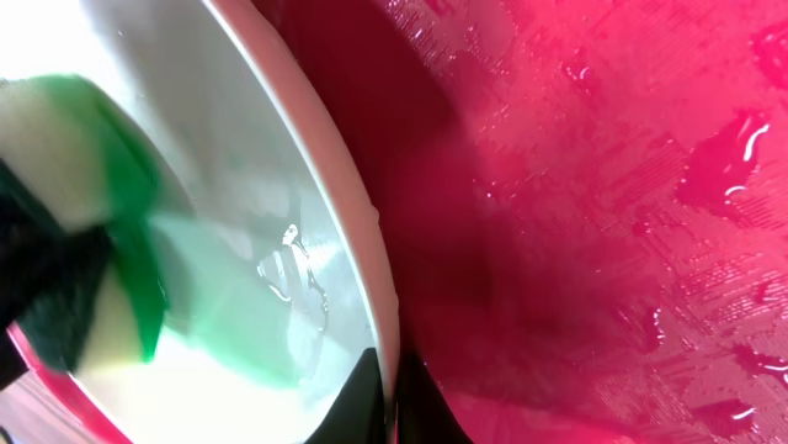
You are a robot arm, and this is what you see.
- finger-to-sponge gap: 9.7 centimetres
